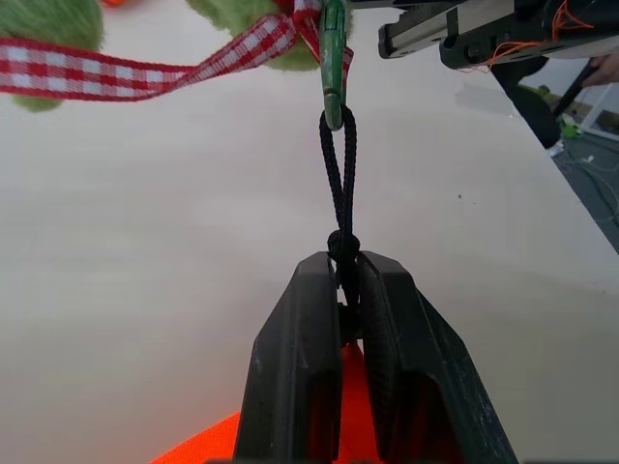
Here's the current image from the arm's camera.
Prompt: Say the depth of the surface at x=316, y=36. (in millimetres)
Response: I'd estimate 81mm.

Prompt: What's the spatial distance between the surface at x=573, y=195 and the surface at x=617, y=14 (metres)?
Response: roughly 0.186m

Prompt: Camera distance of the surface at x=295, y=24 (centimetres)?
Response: It's about 7.5cm away.

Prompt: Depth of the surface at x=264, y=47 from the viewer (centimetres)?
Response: Depth: 7.5cm.

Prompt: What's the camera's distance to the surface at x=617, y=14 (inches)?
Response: I'd say 3.6in.

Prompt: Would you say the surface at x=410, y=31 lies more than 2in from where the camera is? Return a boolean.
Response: True

